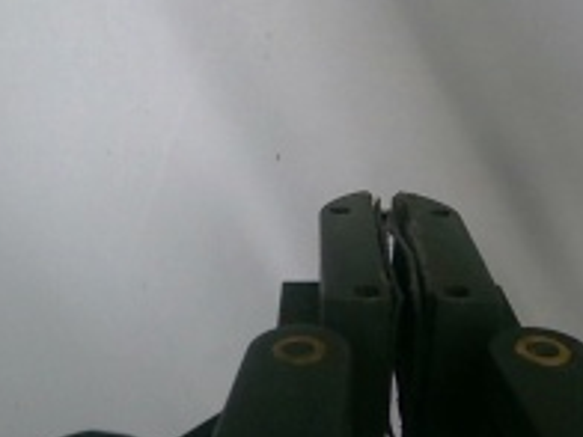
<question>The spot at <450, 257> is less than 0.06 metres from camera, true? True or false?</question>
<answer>False</answer>
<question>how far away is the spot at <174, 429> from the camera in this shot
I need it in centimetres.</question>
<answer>That's 14.7 centimetres.</answer>
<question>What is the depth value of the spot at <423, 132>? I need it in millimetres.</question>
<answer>Close to 152 millimetres.</answer>
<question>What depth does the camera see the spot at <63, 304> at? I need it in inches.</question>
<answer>5.9 inches, roughly.</answer>
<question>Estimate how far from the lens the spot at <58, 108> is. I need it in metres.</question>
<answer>Approximately 0.151 metres.</answer>
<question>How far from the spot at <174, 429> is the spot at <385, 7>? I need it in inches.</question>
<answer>Just about 4.3 inches.</answer>
